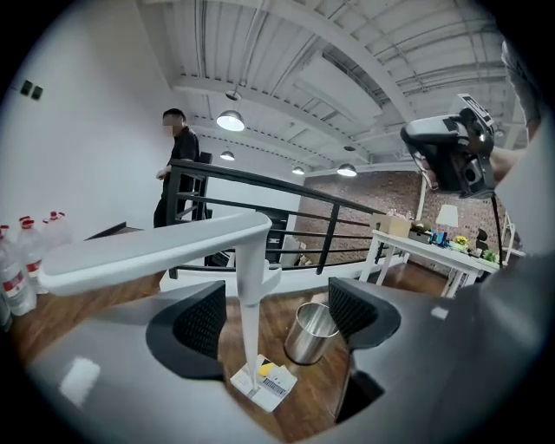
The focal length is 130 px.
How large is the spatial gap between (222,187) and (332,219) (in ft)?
16.86

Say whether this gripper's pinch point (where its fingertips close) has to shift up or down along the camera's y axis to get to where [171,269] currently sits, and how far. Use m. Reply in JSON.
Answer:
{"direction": "down", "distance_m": 0.328}

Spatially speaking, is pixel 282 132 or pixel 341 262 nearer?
pixel 341 262

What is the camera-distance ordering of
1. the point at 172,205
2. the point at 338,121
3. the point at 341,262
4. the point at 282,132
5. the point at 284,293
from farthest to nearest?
the point at 282,132
the point at 338,121
the point at 341,262
the point at 284,293
the point at 172,205

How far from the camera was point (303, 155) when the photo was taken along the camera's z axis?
478.8cm

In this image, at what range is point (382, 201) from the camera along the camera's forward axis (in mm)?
3286

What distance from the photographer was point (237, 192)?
5599 mm

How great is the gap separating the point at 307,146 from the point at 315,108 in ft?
6.95

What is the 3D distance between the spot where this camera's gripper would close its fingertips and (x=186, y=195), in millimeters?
931

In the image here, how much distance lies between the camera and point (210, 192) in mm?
5099

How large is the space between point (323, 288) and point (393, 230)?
90.7cm

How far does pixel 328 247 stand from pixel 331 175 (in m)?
4.96

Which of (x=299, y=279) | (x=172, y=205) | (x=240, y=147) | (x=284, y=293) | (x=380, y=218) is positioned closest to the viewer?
(x=172, y=205)

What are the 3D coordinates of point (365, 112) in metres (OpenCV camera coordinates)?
(1.522, -1.858, 1.646)

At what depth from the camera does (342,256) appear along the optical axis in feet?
14.63

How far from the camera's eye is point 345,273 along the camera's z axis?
151.1 centimetres

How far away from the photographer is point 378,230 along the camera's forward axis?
2.963ft

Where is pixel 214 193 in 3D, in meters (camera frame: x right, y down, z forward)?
(-2.700, -1.052, 5.186)

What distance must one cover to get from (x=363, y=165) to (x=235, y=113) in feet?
13.78

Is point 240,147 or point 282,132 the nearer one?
point 282,132

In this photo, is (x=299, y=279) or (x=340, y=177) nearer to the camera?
(x=299, y=279)

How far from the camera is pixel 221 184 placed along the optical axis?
17.207ft

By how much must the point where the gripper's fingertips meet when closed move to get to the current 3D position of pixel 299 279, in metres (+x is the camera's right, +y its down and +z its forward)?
(0.216, 0.590, 1.179)

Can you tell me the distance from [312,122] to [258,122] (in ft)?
5.52

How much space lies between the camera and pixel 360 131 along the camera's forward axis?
2.67m

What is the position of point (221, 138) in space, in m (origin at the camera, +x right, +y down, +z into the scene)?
(-2.335, -3.314, 4.653)

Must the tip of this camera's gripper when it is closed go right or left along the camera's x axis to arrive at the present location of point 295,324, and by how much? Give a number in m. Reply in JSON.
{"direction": "right", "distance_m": 0.078}
